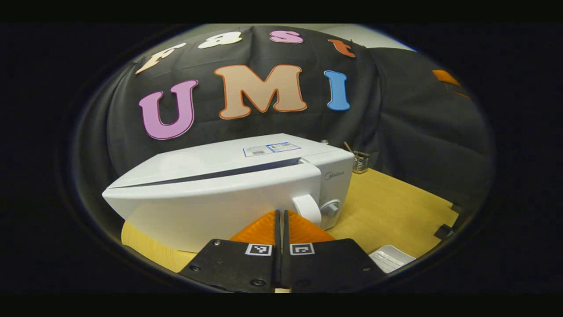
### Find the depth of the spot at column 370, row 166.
0.788 meters

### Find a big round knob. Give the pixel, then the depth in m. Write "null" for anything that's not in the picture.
column 332, row 208, 0.198 meters

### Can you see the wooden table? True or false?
true

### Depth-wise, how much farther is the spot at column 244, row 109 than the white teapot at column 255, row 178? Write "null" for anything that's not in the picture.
null

